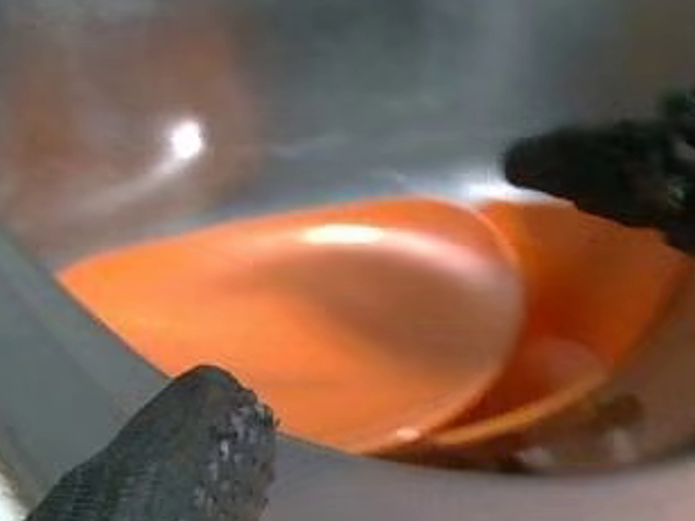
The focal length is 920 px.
Input: What is the true 3D distance from the orange plate at <312, 312> to the spot at pixel <77, 233>?
1) 11.3 cm
2) 21.9 cm
Output: 1
Input: How far is the orange plate at <312, 312> from me, looking through this camera?
1) 22.8 cm
2) 45.9 cm
Output: 2
Input: Report the depth value at the spot at pixel <1, 325>.
1) 43.1 cm
2) 20.4 cm
Output: 2
Input: Estimate the distance between the camera and the spot at pixel <220, 208>.
1) 23.0 cm
2) 50.4 cm
Output: 2
